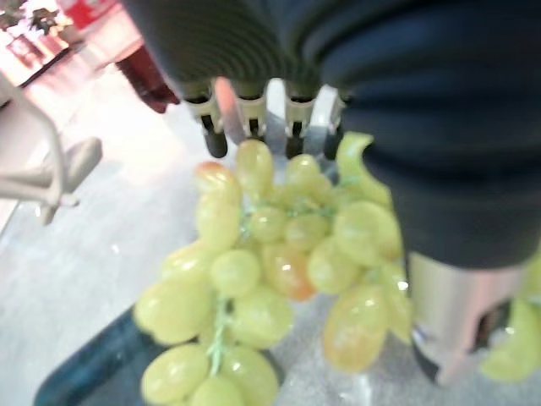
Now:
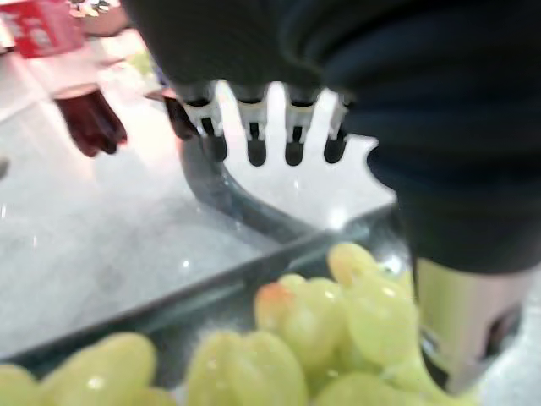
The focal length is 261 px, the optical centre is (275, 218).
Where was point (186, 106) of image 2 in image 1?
on the gripper
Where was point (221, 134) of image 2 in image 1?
on the gripper
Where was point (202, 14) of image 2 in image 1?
on the gripper
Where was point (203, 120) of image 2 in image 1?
on the gripper
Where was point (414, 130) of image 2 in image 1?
on the gripper
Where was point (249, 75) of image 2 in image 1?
on the gripper
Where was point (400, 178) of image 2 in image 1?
on the gripper
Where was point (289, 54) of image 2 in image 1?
on the gripper
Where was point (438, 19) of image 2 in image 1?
on the gripper
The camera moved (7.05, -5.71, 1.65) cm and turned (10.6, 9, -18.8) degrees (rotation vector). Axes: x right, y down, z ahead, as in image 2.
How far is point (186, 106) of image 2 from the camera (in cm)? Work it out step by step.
Match in image 1: it moves with the camera, so can't triangulate
Depth ≈ 12.0 cm
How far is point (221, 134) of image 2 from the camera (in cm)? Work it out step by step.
Match in image 1: it moves with the camera, so can't triangulate
Depth ≈ 14.3 cm
